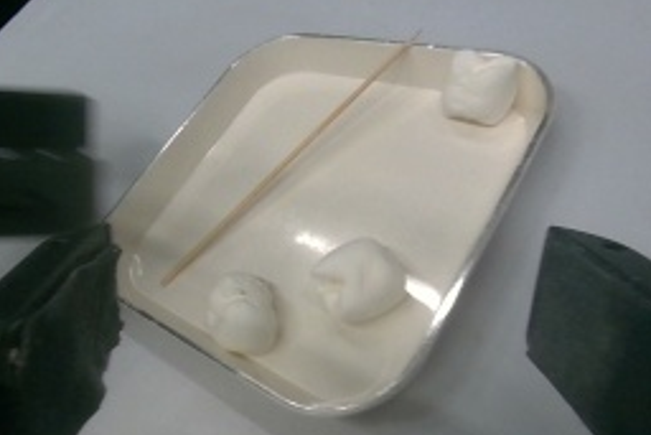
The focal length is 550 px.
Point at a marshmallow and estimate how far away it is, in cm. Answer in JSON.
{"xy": [481, 87], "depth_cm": 20.7}
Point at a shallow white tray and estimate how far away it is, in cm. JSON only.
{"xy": [405, 176], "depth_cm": 21.4}
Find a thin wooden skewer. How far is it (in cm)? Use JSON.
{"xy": [263, 184], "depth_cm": 24.2}
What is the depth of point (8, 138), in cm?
20.9
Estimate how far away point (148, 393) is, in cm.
20.5
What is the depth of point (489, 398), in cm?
15.8
